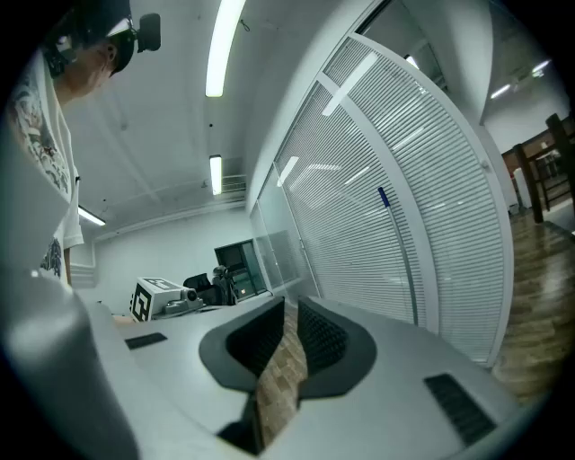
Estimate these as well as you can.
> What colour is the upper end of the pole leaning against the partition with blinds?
The upper end of the pole is blue.
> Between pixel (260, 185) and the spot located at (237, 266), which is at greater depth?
The spot located at (237, 266), it's more distant.
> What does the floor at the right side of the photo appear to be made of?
The floor appears to be made of wood or a wood-look material.
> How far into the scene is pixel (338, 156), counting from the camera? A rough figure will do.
1.0 m.
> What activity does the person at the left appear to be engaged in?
Operating or demonstrating gripper equipment
